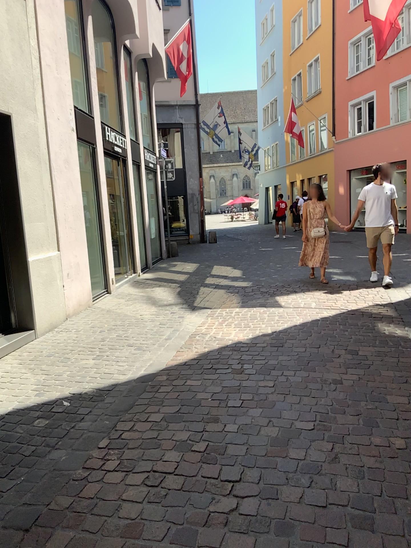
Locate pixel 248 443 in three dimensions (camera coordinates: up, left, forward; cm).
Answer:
(-96, -23, 256)

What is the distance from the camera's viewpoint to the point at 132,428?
2.86m

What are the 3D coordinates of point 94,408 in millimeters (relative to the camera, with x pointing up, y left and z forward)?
(-946, 778, 3176)

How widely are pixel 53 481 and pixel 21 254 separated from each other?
3139mm

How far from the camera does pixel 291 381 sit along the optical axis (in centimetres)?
341

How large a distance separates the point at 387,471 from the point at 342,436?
0.35 metres

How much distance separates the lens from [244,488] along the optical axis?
217cm

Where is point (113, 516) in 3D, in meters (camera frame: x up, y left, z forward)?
(-1.09, 0.42, 2.06)

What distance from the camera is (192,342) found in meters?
4.93

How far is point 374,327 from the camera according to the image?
4723 mm

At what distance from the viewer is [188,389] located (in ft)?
11.1

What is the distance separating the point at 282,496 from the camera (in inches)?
82.7

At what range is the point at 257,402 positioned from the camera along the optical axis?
3.08 metres

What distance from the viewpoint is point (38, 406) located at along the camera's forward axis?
3195 mm

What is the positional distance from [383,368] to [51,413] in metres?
2.50

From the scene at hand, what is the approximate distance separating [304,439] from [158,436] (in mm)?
845
